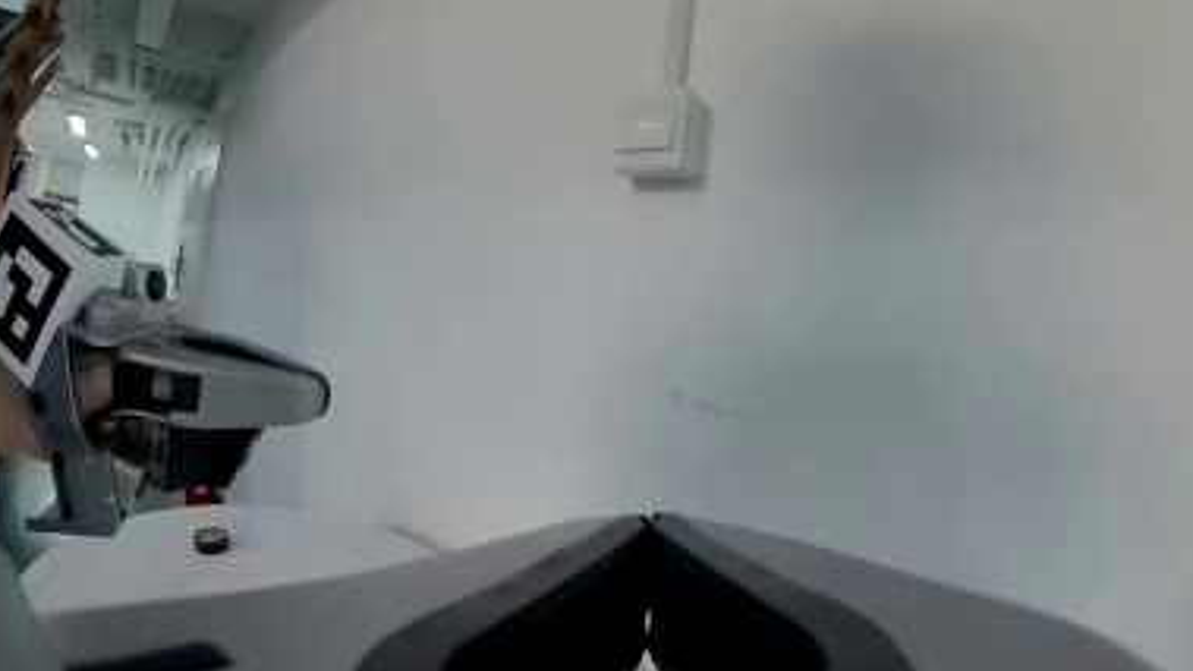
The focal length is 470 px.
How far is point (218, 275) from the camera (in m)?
1.748
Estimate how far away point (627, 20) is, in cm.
55.4
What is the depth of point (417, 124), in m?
0.802
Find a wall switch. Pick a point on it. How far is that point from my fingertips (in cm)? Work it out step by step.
Where the fingertips would meet: at (630, 512), depth ≈ 10.7 cm
Wall switch: at (659, 137), depth ≈ 45.8 cm
Ahead = object depth − fingertip depth = 45.8 − 10.7 = 35.1 cm
Right of the fingertips ≈ 0.7 cm
Down from the fingertips ≈ -20.3 cm
Total distance = √(ahead² + right² + down²) = √(35.1² + 0.7² + (-20.3)²) = 40.6 cm
